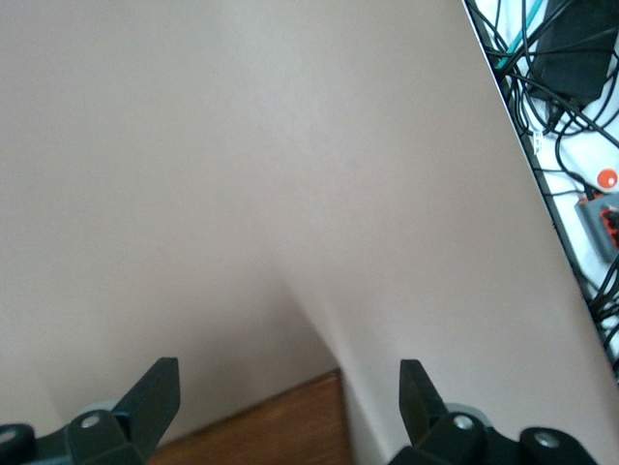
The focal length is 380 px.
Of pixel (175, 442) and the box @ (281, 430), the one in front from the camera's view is the box @ (281, 430).
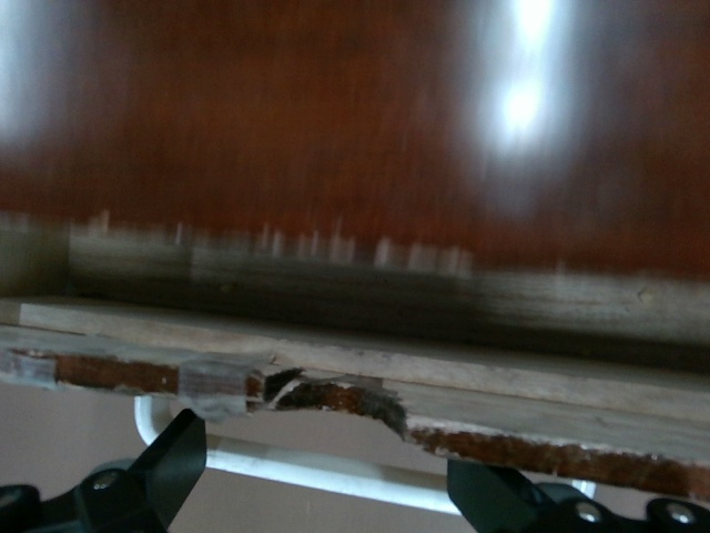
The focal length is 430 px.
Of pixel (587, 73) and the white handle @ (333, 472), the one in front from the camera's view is pixel (587, 73).
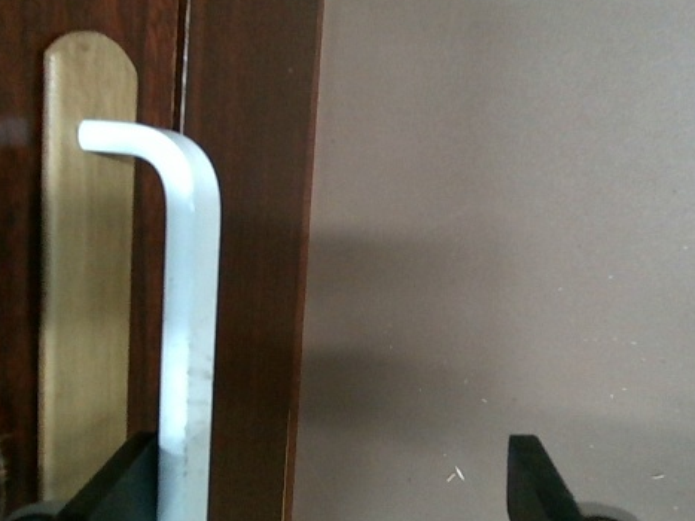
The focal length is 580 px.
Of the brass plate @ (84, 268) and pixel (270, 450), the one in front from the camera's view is the brass plate @ (84, 268).
